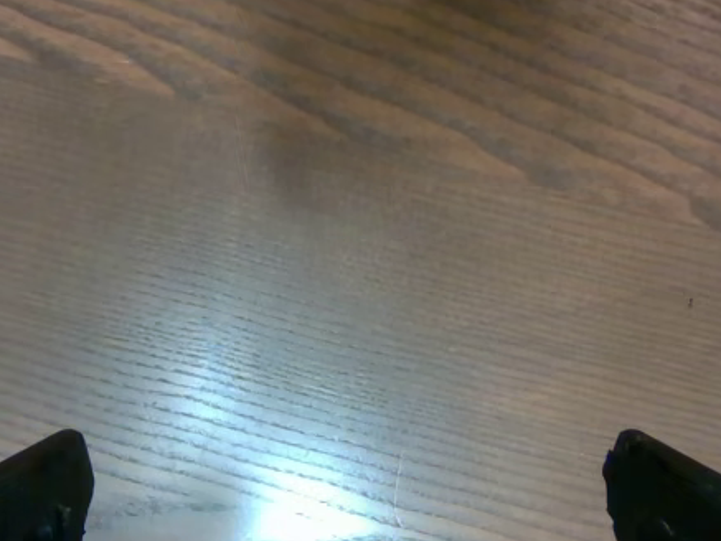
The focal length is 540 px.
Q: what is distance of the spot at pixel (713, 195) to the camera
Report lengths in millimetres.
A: 253
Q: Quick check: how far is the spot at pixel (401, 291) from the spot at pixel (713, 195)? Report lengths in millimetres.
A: 152
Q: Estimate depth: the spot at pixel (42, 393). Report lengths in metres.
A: 0.242
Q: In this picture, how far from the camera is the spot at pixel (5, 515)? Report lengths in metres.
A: 0.071
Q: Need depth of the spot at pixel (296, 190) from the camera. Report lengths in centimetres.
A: 23.9
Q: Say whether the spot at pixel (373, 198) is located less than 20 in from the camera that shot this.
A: yes
